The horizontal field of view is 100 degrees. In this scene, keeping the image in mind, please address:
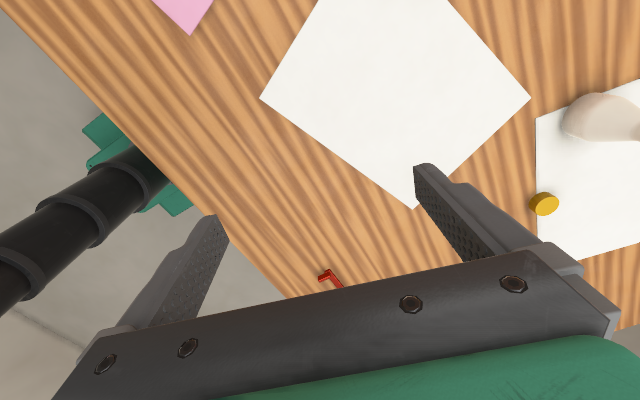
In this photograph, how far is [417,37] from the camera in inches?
13.90

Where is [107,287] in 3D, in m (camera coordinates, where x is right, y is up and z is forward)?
(-1.254, -0.517, 1.589)

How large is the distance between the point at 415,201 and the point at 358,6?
307mm

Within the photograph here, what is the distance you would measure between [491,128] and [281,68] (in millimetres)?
329

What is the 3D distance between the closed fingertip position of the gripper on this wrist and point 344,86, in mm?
283

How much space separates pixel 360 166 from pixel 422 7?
22.2 centimetres

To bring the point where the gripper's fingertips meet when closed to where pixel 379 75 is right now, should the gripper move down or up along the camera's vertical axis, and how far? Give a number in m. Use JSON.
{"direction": "up", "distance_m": 0.176}

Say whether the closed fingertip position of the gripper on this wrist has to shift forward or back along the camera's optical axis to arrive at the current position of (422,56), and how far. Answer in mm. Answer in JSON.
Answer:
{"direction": "forward", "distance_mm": 212}

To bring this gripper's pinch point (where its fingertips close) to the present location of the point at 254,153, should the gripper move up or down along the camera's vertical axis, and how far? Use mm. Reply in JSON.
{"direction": "up", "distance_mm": 77}

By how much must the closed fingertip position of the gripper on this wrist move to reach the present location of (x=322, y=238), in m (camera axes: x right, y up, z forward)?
(0.007, -0.071, 0.363)

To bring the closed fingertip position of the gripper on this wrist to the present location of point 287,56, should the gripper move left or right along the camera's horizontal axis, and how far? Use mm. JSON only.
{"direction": "left", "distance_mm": 41}

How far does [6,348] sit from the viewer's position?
5.112ft

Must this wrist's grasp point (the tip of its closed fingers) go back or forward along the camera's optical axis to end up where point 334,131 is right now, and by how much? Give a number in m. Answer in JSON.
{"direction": "forward", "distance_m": 0.259}

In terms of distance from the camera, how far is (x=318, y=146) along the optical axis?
425 mm

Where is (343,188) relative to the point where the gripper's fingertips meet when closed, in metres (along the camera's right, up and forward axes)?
(0.043, 0.023, 0.311)

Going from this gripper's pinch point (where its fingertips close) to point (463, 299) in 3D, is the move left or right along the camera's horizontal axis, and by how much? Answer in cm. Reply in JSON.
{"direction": "right", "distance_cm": 3.1}

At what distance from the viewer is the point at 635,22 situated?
355mm

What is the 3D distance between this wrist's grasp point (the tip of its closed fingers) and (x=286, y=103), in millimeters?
280

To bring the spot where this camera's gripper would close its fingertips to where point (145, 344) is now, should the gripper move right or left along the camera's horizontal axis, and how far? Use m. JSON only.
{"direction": "left", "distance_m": 0.040}

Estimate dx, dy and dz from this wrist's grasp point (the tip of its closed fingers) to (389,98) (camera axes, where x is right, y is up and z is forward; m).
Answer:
(0.103, 0.150, 0.237)
